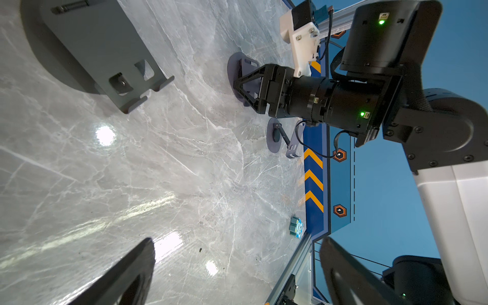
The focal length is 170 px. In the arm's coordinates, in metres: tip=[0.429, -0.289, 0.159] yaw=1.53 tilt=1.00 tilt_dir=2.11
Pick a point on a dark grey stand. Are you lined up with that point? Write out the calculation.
Dark grey stand: pixel (106, 53)
Where the gripper would land, going straight down: (133, 202)
Gap right in the image: about -0.030 m
Gap up in the image: about 0.127 m
Image right, in the arm's axes = (cos(yaw), sin(yaw)) = (cos(1.53), sin(1.53)) = (0.041, 0.999)
Image up, in the arm's axes = (-sin(yaw), cos(yaw)) = (-0.999, 0.041)
Move = gap right * image right + gap up * image up = -0.030 * (0.041, 0.999) + 0.127 * (-0.999, 0.041) = (-0.128, -0.025) m
Goal = tip + move = (0.429, -0.289) + (-0.128, -0.025) = (0.301, -0.314) m
Distance to move = sqrt((-0.128)^2 + (-0.025)^2) = 0.130 m
Lined up (within 0.02 m)? 0.130 >= 0.02, so no
